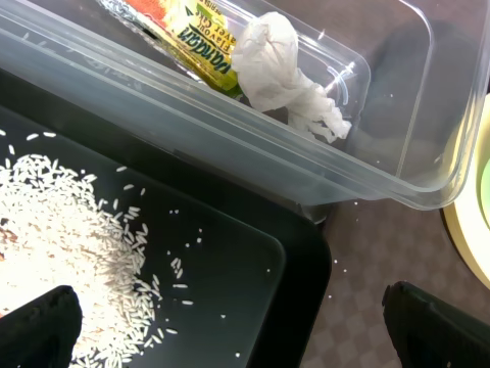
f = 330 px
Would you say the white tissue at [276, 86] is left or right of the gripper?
Right.
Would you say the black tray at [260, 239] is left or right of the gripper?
Right.
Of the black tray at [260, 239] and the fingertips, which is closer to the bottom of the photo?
The fingertips.
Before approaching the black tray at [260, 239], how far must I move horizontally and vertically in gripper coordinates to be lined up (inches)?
Right 0.8 inches / down 2.1 inches.
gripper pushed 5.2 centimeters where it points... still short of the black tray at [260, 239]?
Yes.
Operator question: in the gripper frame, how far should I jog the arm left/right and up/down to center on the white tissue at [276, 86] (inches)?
Right 1.1 inches / up 1.6 inches.
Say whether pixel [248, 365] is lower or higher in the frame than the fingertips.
Lower.
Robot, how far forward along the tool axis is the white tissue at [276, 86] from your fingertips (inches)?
Around 4.9 inches.
